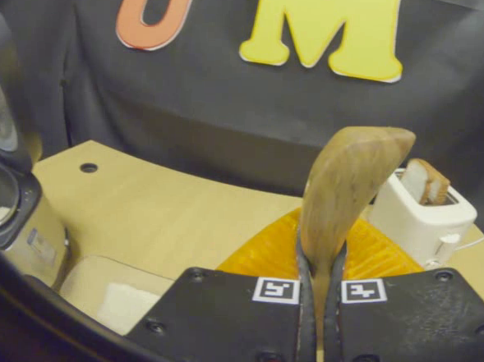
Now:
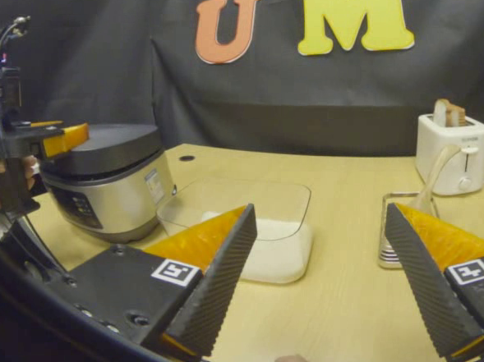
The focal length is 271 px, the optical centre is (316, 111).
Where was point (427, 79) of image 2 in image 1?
[405, 127]
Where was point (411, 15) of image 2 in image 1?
[405, 38]
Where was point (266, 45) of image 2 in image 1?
[200, 37]
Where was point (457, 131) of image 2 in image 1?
[439, 215]
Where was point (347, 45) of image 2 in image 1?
[308, 60]
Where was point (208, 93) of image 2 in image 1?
[120, 88]
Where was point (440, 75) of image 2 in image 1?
[423, 126]
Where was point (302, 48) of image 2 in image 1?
[246, 51]
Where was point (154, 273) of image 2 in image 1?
on the gripper
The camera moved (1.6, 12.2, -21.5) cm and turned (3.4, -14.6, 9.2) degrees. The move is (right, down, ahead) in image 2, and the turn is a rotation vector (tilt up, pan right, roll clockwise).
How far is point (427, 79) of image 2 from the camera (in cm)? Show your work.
Match in image 1: (405, 127)
Lens distortion: too large to triangulate
Depth by eye ~ 70.1 cm
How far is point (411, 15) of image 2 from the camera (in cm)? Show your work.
Match in image 1: (405, 38)
Lens distortion: too large to triangulate
Depth by eye ~ 69.1 cm
